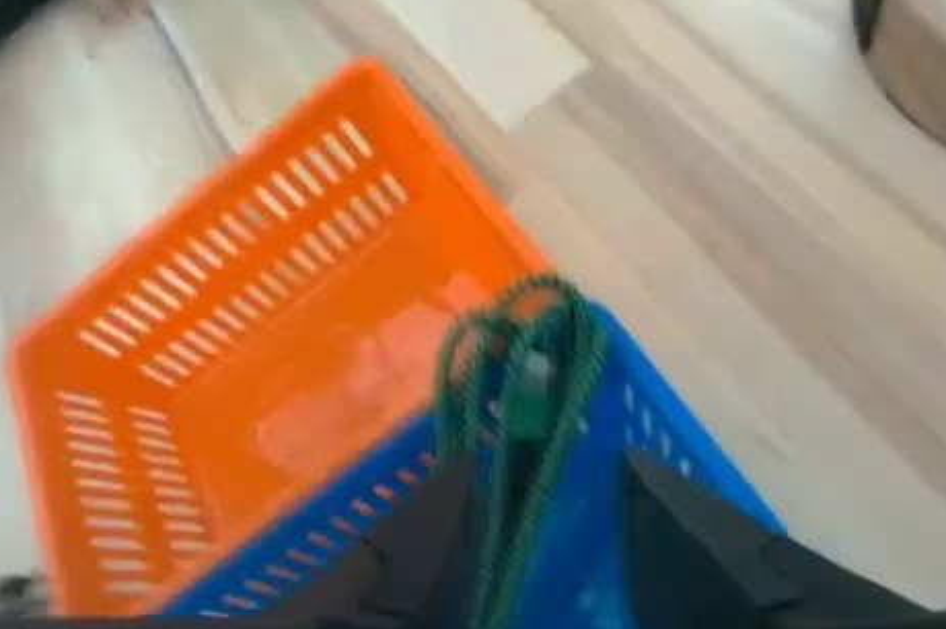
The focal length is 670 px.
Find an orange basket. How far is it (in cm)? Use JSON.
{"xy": [225, 366], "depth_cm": 25.1}
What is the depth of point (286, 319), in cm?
24.9
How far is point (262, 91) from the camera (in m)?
0.30
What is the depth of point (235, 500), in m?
0.23
